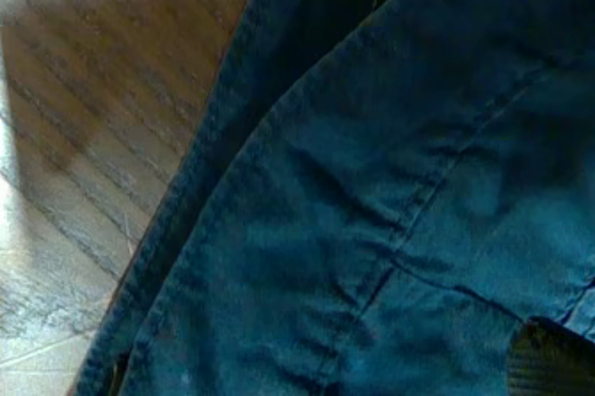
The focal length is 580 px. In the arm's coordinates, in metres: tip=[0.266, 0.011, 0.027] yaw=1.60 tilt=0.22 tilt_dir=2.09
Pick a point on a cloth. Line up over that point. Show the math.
Cloth: pixel (501, 146)
Spot straight below the gripper: (209, 236)
Error right in the image ≈ 0.070 m
Error up in the image ≈ 0.018 m
Image right, in the arm's axes = (cos(yaw), sin(yaw)) = (cos(1.60), sin(1.60)) = (-0.029, 1.000)
Image up, in the arm's axes = (-sin(yaw), cos(yaw)) = (-1.000, -0.029)
Move = error right × image right + error up × image up = 0.070 × (-0.029, 1.000) + 0.018 × (-1.000, -0.029) = (-0.020, 0.069) m
Target = tip + move = (0.266, 0.011) + (-0.020, 0.069) = (0.246, 0.080) m
Distance to move = √((-0.020)² + 0.069²) = 0.072 m
Lined up already (within 0.02 m)? 0.072 ≥ 0.02, so no
